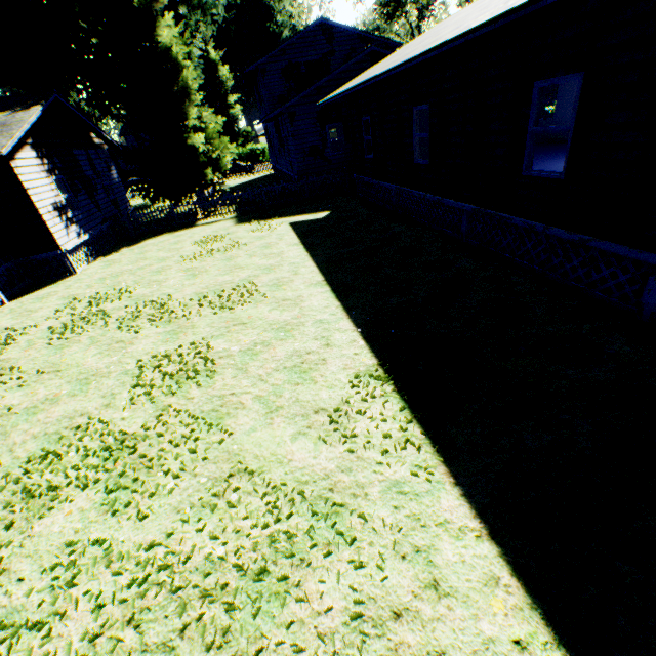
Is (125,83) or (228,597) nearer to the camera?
(228,597)

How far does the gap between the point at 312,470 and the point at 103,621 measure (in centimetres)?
232

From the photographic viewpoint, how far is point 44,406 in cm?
602

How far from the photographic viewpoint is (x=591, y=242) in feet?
18.8

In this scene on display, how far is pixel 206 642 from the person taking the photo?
2.76m

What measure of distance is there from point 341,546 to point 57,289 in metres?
14.0

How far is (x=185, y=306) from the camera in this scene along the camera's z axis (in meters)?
8.83

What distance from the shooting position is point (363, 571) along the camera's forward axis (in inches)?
119

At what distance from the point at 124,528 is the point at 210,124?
24120 millimetres

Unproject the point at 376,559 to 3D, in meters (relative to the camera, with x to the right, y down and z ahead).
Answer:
(0.46, 2.17, 3.08)

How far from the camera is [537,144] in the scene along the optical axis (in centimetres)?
1684

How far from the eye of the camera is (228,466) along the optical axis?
4.23m

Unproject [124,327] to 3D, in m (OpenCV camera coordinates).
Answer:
(-5.19, -0.01, 8.37)

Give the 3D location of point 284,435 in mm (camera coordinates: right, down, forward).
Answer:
(-601, 1478, 4527)

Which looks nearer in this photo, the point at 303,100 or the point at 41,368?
the point at 41,368

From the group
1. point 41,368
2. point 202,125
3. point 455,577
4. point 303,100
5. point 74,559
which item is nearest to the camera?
point 455,577

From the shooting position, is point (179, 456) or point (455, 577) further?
point (179, 456)

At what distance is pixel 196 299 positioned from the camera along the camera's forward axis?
30.1 feet

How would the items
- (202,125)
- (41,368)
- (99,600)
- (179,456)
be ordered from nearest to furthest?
1. (99,600)
2. (179,456)
3. (41,368)
4. (202,125)

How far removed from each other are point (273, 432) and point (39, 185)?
14.7m

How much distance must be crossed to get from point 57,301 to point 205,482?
10.5 meters

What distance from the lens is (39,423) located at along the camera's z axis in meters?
5.61

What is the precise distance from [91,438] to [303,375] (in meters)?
3.37
